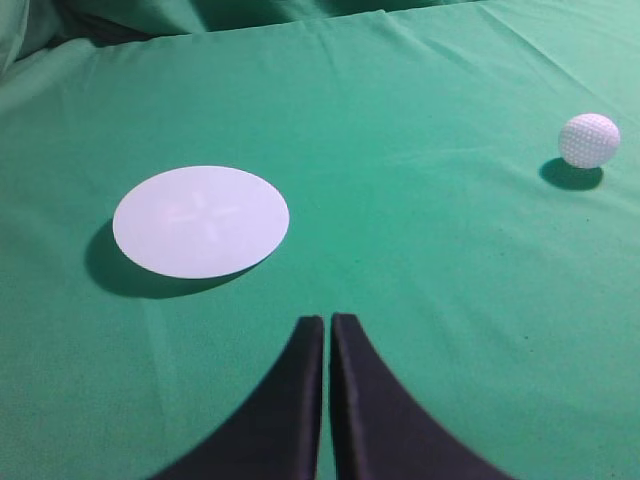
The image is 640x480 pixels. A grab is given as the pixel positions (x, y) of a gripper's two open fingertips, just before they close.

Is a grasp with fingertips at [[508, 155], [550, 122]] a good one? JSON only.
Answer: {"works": false, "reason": "misses"}

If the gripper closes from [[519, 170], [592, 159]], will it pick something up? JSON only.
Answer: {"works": false, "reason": "finger_hits_object"}

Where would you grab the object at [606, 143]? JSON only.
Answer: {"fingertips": [[540, 148], [628, 168]]}

